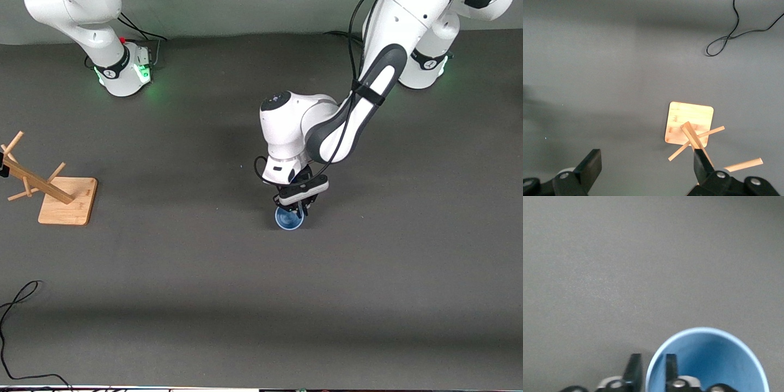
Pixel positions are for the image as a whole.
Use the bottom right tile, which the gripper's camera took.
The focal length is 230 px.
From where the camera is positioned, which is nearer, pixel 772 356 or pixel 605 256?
pixel 772 356

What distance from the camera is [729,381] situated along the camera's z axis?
183 mm

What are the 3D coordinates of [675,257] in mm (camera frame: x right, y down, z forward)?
(28, -48, 296)

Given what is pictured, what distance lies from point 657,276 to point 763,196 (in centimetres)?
19.2

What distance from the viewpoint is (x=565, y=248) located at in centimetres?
31.4

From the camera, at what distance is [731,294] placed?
0.27 m

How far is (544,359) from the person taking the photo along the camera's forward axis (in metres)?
0.27

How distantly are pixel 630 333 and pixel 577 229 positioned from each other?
164 mm

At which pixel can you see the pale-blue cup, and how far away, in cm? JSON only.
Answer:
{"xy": [714, 366], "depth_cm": 19.4}

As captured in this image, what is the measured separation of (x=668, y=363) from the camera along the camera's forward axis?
5.76 inches

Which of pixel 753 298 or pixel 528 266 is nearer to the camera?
pixel 753 298

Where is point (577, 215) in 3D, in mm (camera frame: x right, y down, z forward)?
(-107, -111, 330)

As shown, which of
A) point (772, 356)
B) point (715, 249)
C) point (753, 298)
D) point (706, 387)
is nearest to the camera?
point (706, 387)

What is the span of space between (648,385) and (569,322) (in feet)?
0.51

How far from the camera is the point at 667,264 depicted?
0.29 meters

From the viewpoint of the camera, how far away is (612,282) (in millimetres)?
292

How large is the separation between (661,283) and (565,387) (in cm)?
15.8

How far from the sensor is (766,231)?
298 mm
